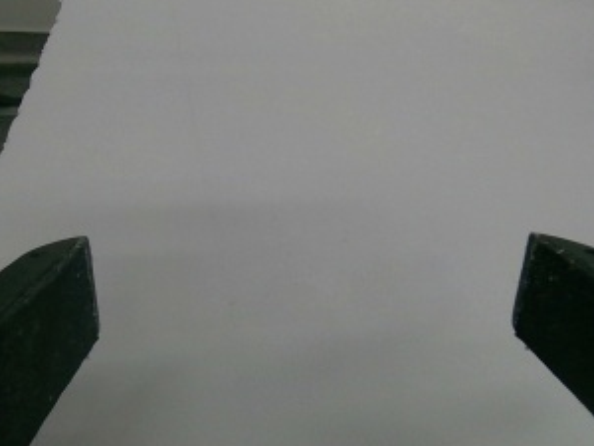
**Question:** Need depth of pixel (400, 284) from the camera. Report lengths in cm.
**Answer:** 20.5

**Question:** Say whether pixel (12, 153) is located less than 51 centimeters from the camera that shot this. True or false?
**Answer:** True

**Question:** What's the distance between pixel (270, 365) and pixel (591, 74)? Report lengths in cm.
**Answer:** 36.1

